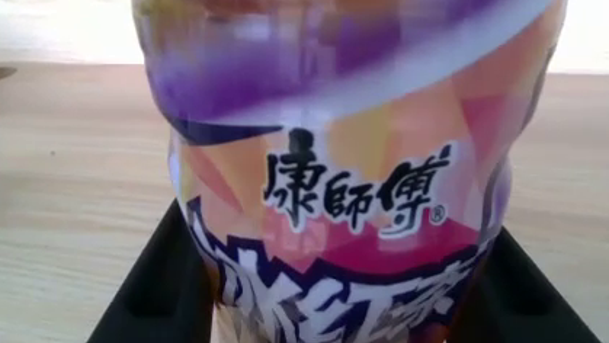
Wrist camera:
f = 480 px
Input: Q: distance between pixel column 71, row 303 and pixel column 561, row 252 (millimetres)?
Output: 258 mm
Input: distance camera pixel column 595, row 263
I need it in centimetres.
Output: 25.0 cm
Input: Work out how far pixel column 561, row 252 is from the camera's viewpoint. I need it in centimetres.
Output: 25.7 cm
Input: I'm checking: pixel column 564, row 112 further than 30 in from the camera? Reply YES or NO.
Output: NO
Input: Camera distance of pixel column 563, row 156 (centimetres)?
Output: 33.5 cm
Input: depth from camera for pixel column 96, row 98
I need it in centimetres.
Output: 46.2 cm
